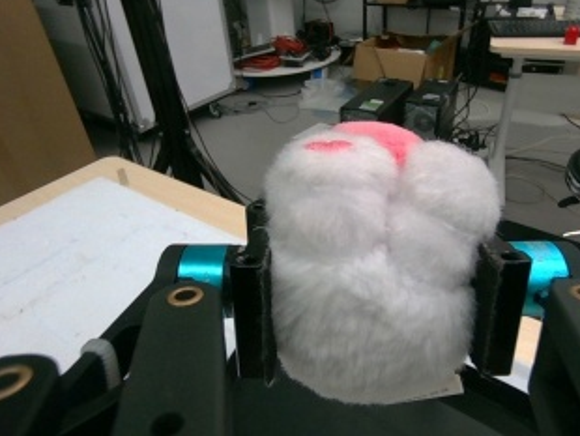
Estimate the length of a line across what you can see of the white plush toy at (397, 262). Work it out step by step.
Physical size ≈ 4.3 cm
Opposite edges: (272, 262), (476, 262)
Apparent size = 476 − 272 = 204 px
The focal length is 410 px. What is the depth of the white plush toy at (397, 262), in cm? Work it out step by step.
Distance from the camera = focal length × physical size ÷ apparent size = 410 × 4.3 ÷ 204 = 8.6 cm
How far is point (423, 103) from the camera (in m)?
1.647
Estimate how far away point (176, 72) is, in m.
2.236
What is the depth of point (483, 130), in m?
2.105
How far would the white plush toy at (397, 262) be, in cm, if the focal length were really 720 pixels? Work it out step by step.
Distance from the camera = focal length × physical size ÷ apparent size = 720 × 4.3 ÷ 204 = 15.2 cm
